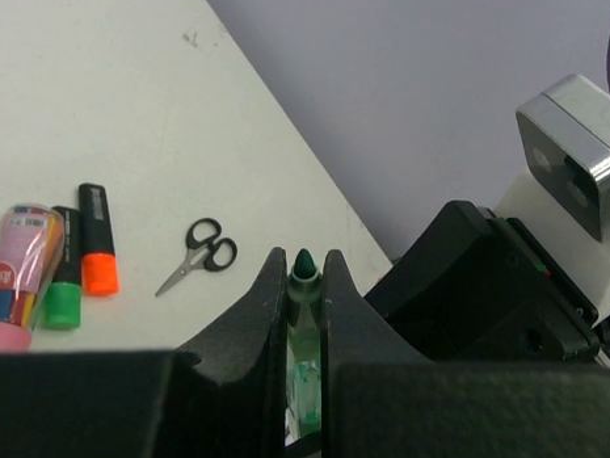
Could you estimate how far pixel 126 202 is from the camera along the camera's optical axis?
0.50m

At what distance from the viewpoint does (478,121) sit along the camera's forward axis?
696 mm

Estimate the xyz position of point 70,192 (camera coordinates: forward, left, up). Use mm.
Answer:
(467, 210, 33)

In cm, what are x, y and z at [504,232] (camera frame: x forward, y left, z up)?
(18.6, -7.4, -0.1)

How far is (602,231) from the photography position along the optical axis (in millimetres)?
155

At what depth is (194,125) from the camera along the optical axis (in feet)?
2.05

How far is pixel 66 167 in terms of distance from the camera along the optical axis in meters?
0.48

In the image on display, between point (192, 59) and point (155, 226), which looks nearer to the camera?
point (155, 226)

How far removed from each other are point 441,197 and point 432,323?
1.898 feet

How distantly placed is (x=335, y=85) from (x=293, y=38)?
0.324ft

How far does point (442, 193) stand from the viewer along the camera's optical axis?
0.76 metres

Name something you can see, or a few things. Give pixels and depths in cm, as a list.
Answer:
- orange-capped highlighter (96, 243): 44.5 cm
- white counter (36, 40): 51.6 cm

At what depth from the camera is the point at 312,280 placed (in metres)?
0.13

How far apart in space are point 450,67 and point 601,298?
1.917 feet

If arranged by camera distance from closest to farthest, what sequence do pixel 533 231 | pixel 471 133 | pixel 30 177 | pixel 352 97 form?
1. pixel 533 231
2. pixel 30 177
3. pixel 471 133
4. pixel 352 97

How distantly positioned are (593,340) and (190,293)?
40.7 centimetres

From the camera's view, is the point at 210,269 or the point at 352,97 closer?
the point at 210,269

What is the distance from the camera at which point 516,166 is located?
69.5 centimetres
